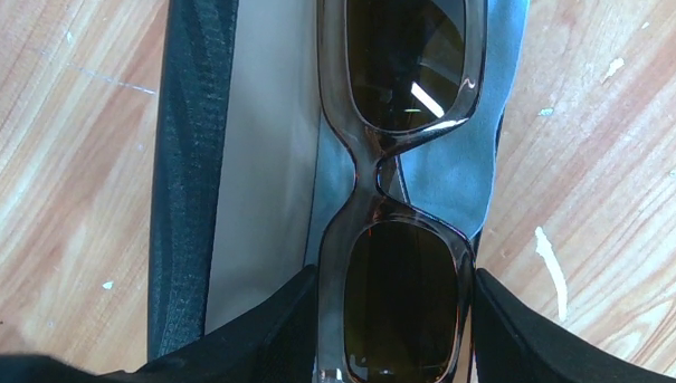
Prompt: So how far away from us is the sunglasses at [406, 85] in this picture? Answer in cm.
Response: 12.9 cm.

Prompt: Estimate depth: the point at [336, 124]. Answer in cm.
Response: Close to 13.1 cm.

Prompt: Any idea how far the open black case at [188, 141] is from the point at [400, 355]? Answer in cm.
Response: Estimated: 7.8 cm.

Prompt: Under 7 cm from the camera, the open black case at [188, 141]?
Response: nope

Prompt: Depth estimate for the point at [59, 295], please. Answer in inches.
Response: Roughly 7.5 in.

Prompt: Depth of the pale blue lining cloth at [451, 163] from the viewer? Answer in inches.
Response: About 5.2 in from the camera.

